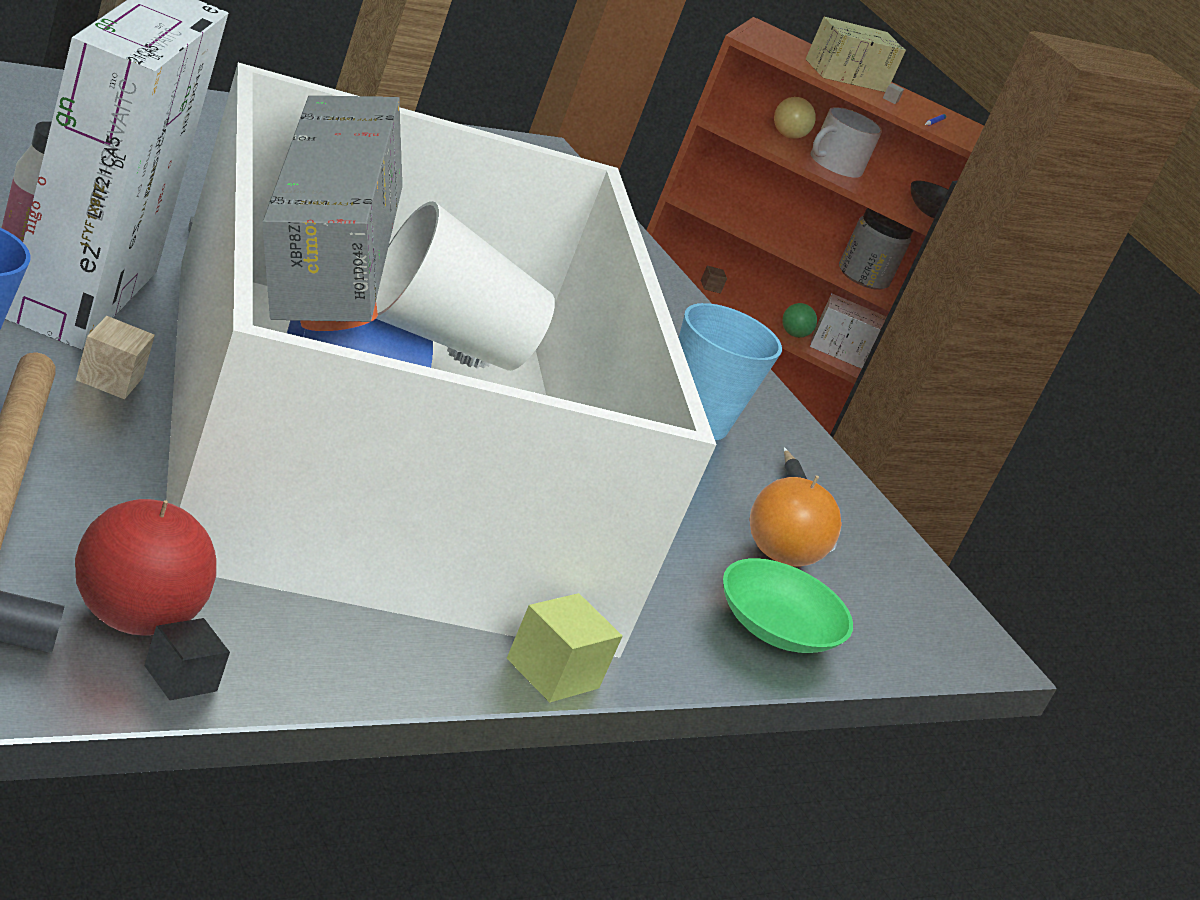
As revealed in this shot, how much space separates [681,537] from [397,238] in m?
0.298

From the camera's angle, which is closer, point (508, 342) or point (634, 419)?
point (634, 419)

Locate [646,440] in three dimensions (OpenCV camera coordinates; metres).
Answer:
(0.028, -0.006, 1.216)

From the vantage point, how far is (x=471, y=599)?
4.142ft

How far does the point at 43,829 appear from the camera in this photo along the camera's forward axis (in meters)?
2.194

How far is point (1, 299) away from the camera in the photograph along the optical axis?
4.261 ft

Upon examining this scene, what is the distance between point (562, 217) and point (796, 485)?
0.944 feet

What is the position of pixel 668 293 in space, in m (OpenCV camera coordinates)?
(0.062, -0.142, 1.821)

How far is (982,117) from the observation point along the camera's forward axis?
5839 mm

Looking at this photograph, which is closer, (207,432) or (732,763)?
(207,432)

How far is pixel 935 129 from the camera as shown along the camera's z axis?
121.15 inches

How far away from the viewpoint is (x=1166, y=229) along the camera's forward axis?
207.98 inches

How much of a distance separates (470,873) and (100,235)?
1.228 m

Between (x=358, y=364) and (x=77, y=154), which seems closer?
(x=358, y=364)

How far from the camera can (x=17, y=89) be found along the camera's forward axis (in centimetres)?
170.1

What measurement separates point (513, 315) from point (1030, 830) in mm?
1738

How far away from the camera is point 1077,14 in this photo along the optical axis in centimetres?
561.9

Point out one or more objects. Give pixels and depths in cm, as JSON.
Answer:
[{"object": "box", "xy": [334, 210], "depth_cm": 127.6}]
